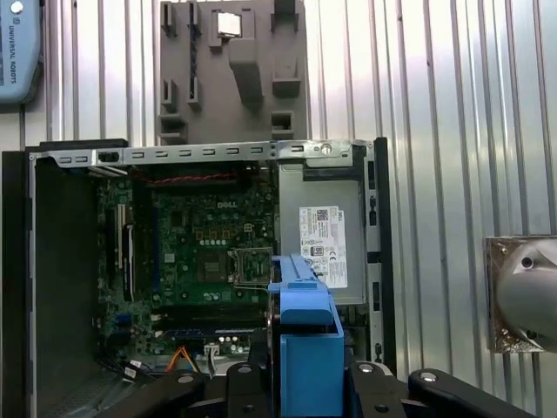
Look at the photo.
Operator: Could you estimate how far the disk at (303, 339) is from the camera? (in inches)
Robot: 4.5 inches.
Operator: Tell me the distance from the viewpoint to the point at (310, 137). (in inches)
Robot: 19.5 inches.
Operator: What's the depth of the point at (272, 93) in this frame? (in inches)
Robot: 19.2 inches.
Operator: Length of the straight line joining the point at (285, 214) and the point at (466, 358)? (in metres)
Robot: 0.362 metres.
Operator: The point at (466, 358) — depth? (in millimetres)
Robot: 480 millimetres.
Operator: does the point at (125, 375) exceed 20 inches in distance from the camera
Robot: No.
